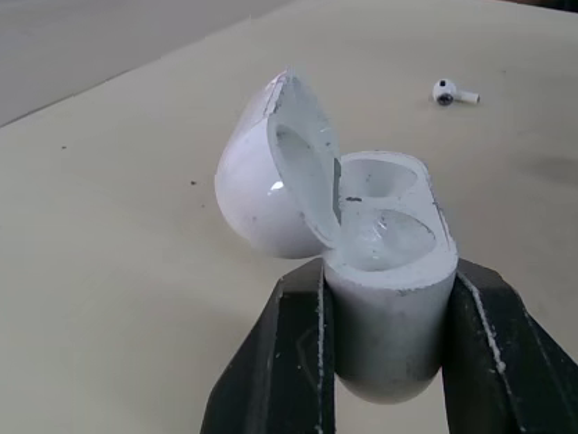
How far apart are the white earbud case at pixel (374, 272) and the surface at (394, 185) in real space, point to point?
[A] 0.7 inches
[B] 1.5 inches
[B] 1.5 inches
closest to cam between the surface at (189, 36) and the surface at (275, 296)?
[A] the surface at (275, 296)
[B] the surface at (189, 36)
[A] the surface at (275, 296)
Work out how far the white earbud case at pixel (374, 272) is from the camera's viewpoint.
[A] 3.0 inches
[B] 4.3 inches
[A] 3.0 inches
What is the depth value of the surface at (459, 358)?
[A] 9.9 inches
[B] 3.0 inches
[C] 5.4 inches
[B] 3.0 inches
